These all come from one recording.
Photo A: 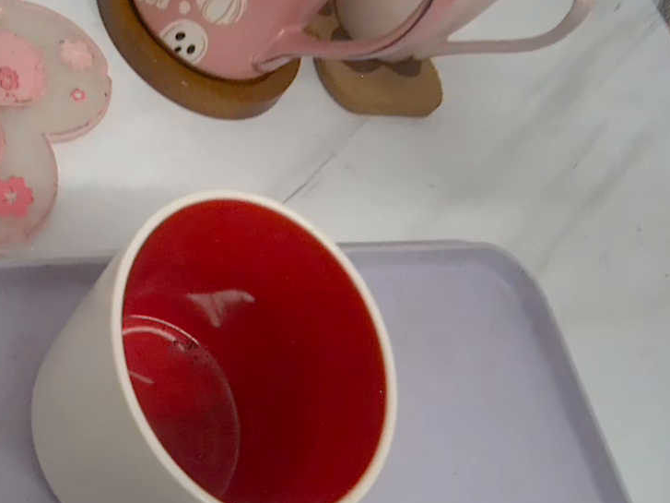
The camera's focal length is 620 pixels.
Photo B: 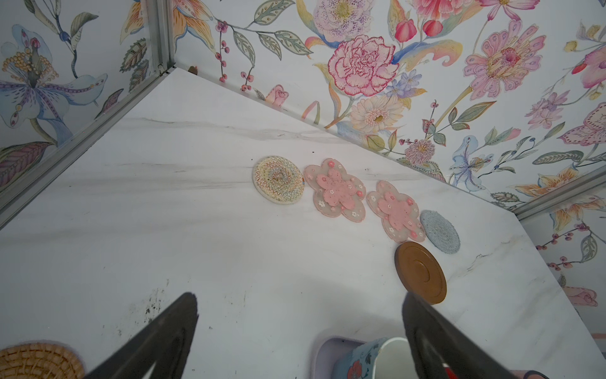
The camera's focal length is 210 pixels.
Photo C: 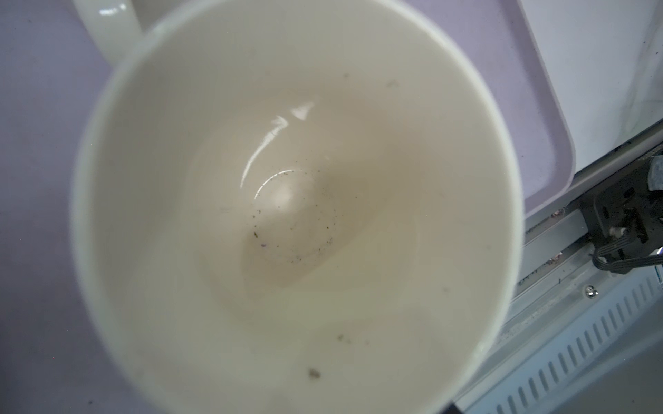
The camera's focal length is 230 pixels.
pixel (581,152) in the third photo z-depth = 21cm
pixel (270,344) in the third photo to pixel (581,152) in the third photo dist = 29cm
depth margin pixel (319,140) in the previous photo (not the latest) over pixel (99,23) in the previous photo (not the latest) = 19cm
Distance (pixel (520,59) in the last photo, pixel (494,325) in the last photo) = 23cm
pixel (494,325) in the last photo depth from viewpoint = 5cm
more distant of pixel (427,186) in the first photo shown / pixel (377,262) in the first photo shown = Pixel (427,186) in the first photo shown
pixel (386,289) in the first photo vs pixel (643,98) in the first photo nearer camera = Pixel (386,289) in the first photo
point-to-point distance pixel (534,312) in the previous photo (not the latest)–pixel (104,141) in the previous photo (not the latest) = 90cm
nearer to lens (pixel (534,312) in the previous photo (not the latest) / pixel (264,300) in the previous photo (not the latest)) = Pixel (264,300) in the previous photo (not the latest)
